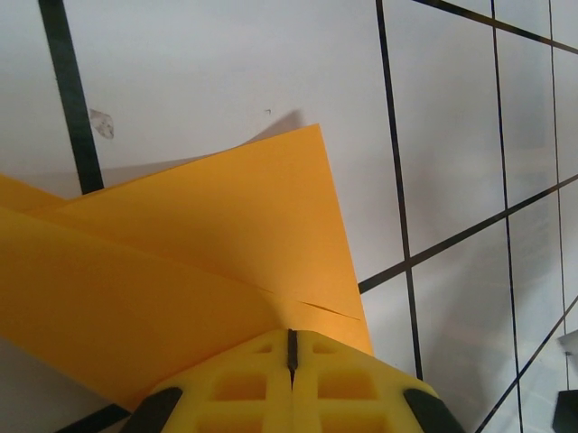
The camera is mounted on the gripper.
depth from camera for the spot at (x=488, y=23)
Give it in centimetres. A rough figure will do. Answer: approx. 18 cm
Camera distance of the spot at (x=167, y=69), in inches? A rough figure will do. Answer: approx. 3 in
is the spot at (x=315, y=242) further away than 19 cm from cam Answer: nope
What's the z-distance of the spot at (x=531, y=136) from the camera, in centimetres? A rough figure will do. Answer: approx. 22 cm
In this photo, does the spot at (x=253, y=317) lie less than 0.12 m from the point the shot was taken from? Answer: yep
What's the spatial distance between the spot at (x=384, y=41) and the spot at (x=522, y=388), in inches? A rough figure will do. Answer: approx. 9 in
